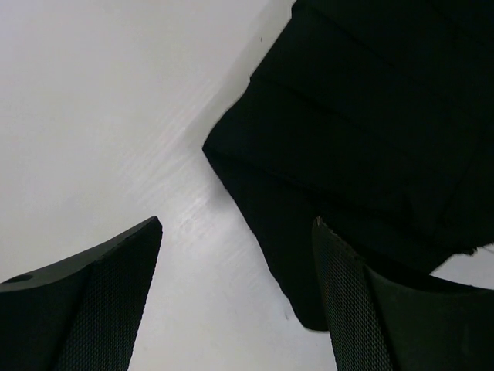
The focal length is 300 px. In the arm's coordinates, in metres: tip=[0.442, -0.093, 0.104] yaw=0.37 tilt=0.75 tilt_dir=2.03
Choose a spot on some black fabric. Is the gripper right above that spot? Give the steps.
Black fabric: pixel (359, 127)
Spot straight below the gripper: (248, 198)
Gap right in the picture ≈ 0.076 m
Gap up in the picture ≈ 0.051 m
Picture right, in the arm's axes = (cos(yaw), sin(yaw)) = (cos(0.37), sin(0.37)) = (0.932, 0.362)
Picture up, in the arm's axes = (-sin(yaw), cos(yaw)) = (-0.362, 0.932)
Move = gap right * picture right + gap up * picture up = 0.076 * (0.932, 0.362) + 0.051 * (-0.362, 0.932) = (0.052, 0.075) m
Target = tip + move = (0.442, -0.093) + (0.052, 0.075) = (0.494, -0.018) m
Distance to move = sqrt(0.052^2 + 0.075^2) = 0.091 m
Lined up (within 0.02 m)? 0.091 >= 0.02, so no
